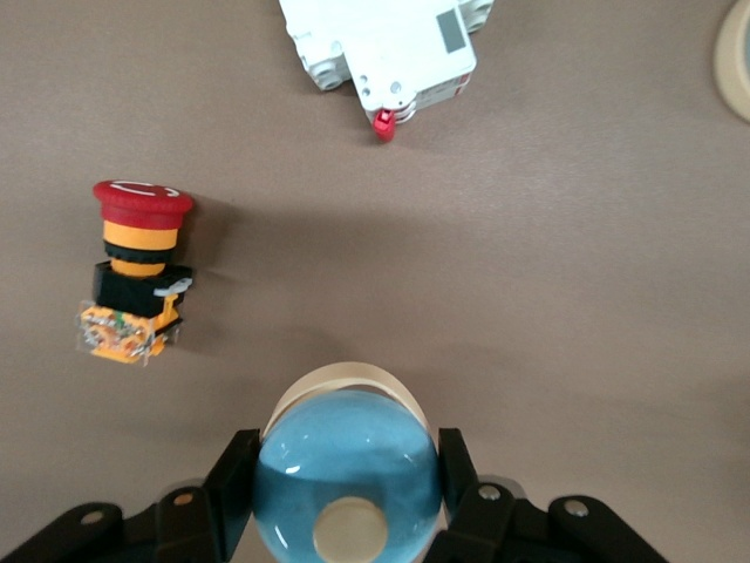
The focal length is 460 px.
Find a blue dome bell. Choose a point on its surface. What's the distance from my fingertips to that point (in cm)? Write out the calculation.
Where the fingertips would meet: at (347, 448), depth ≈ 16.4 cm
Blue dome bell: at (347, 433), depth ≈ 12.5 cm
Ahead = object depth - fingertip depth = 12.5 - 16.4 = -3.9 cm
Right of the fingertips ≈ 0.2 cm
Down from the fingertips ≈ -1.8 cm
Distance = sqrt(ahead^2 + right^2 + down^2) = sqrt((-3.9)^2 + 0.2^2 + (-1.8)^2) = 4.3 cm
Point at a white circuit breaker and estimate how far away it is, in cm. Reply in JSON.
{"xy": [387, 46], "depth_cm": 16.3}
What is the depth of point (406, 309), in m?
0.215
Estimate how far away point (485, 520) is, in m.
0.101
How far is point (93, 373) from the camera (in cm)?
23.2
